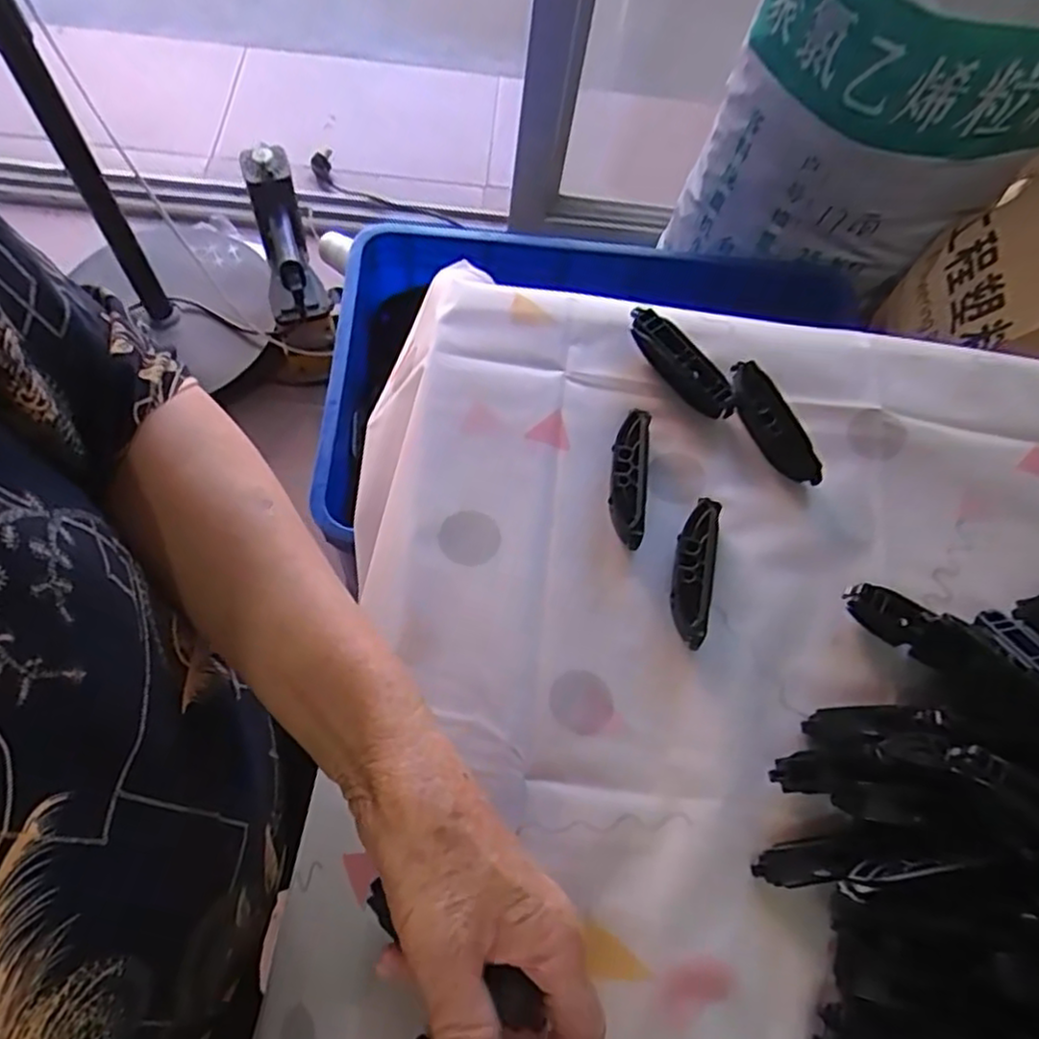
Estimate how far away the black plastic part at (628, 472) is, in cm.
37.5
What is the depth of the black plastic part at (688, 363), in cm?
40.4
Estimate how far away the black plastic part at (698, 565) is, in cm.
35.9
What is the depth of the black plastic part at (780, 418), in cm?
39.5
